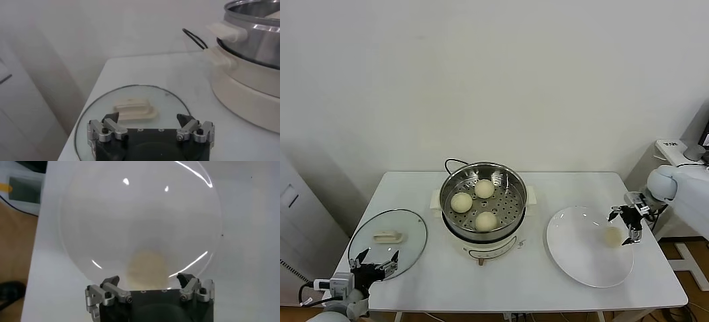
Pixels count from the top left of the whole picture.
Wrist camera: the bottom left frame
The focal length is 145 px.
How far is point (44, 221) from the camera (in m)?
0.282
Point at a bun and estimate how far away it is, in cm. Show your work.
Pixel: (147, 263)
Edge pixels: (127, 271), (167, 269)
Apparent size = sqrt((167 - 127)**2 + (271 - 269)**2) = 40 px
Actual size ~ 8.3 cm
Distance from the camera = focal length * actual size / apparent size = 145 * 8.3 / 40 = 30.1 cm
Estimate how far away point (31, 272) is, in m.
0.275
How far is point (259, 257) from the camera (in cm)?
32.5
